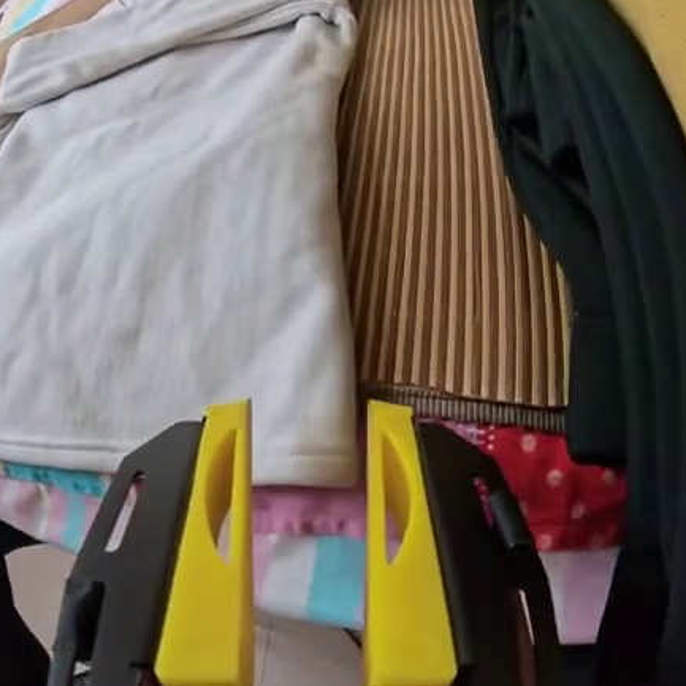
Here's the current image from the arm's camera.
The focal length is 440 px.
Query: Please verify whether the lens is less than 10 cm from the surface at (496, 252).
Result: no
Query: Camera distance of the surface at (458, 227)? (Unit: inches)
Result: 11.8
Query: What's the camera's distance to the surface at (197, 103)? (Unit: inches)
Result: 16.9
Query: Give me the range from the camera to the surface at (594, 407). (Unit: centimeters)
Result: 17.1
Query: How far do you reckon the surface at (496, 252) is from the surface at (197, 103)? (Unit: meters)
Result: 0.350
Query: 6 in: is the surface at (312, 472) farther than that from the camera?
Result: yes
